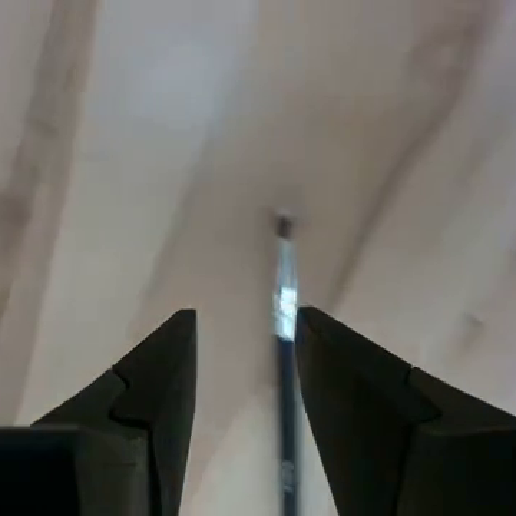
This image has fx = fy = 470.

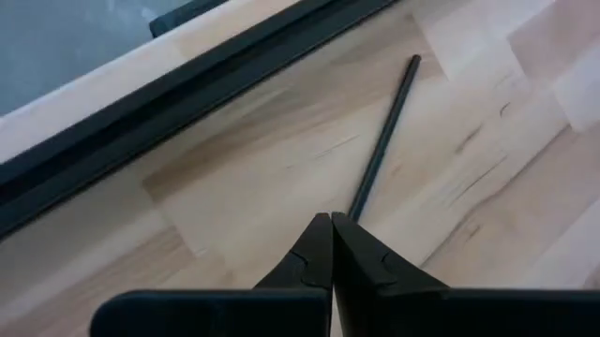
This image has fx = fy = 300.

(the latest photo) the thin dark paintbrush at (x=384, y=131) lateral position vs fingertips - right 0.035 meters
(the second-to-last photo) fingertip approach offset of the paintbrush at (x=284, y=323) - 0.038 meters
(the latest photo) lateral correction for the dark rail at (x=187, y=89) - left 0.058 meters
